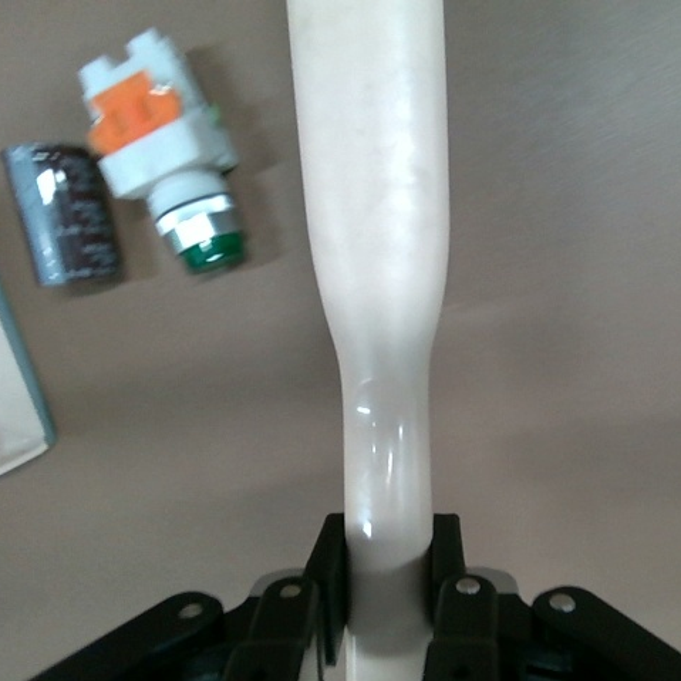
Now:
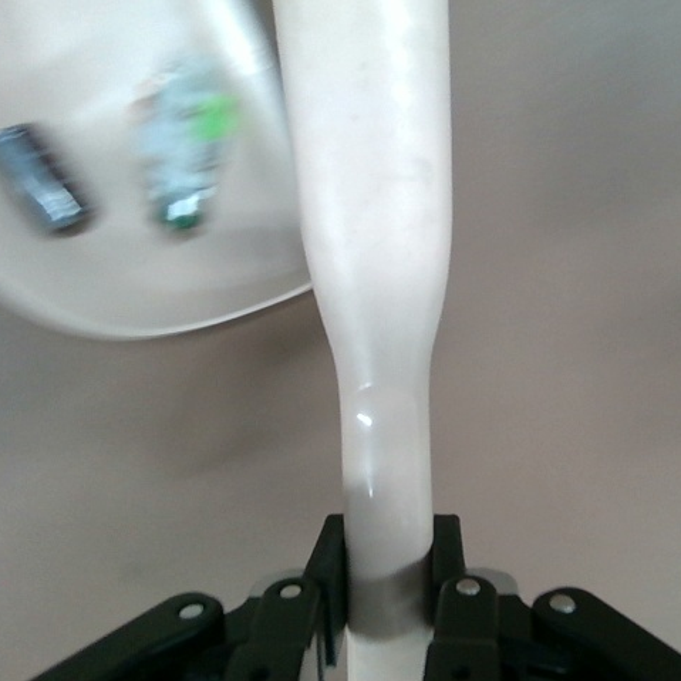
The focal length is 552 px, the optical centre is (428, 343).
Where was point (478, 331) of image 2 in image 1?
[291, 495]
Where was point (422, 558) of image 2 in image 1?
moved
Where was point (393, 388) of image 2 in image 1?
moved
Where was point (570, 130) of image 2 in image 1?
hidden
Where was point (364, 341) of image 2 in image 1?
moved
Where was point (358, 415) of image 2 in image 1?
moved
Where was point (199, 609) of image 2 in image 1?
on the gripper
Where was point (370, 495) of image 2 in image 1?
moved
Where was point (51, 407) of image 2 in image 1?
out of view
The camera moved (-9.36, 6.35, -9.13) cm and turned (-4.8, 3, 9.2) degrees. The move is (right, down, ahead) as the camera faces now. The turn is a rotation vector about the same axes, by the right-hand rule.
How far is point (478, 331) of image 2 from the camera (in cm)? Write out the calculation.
Same point in image 1: (291, 495)
Lens distortion: small
Without the rotation = (291, 495) rotated by (4.8, -3, -9.2) degrees = (286, 470)
Parallax in x = 286 − 478 = -192 px
Pixels from centre = 286 − 428 = -142 px
Depth = (focal length × move right − pixels from centre × move ahead) ÷ parallax = (552 × (-9.36) − (-142) × (-9.13)) ÷ (-192) = (-5166.72 − 1296.46) ÷ (-192) = -6463.18 ÷ (-192) = 33.7 cm
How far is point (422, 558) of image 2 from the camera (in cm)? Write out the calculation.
Same point in image 1: it moved, so can't triangulate
Estimated depth ≈ 15.0 cm
